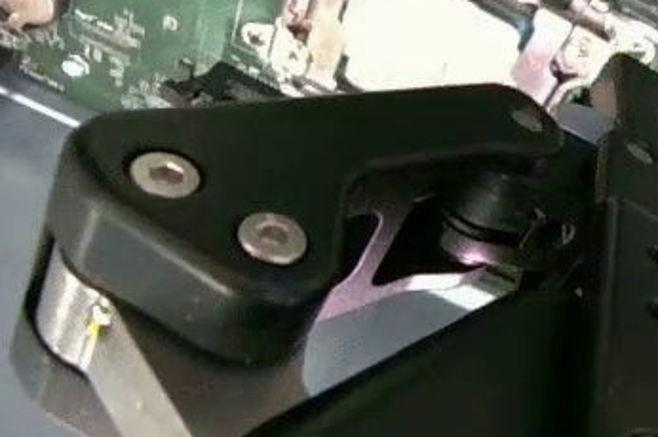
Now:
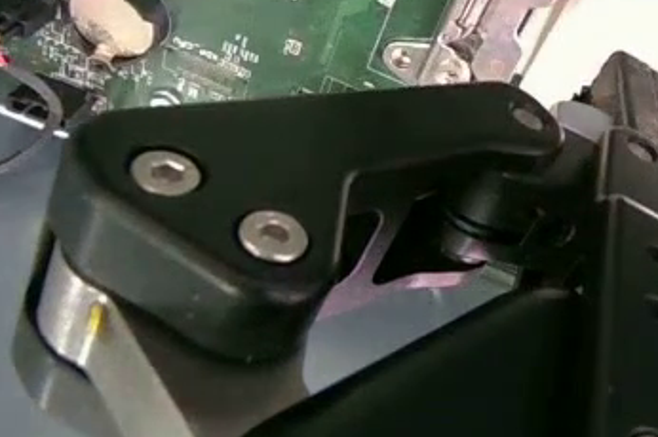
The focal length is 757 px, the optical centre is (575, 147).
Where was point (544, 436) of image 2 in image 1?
on the gripper
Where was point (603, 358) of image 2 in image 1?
on the gripper
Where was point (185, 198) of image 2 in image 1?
on the gripper
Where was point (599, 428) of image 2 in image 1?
on the gripper
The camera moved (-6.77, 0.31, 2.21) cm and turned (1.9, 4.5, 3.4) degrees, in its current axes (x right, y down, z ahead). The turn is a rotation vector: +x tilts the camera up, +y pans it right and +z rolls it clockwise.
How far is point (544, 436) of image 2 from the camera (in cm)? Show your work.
In image 1: it moves with the camera, so can't triangulate
Depth ≈ 7.2 cm
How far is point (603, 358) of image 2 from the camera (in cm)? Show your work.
In image 1: it moves with the camera, so can't triangulate
Depth ≈ 7.3 cm
